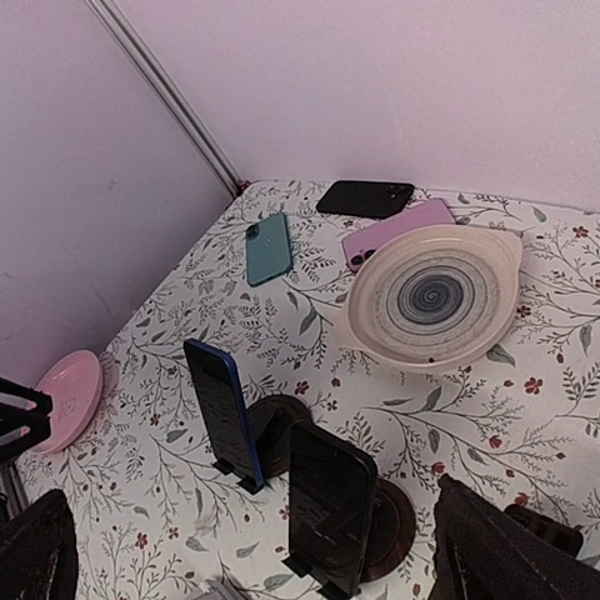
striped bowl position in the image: x=433, y=298
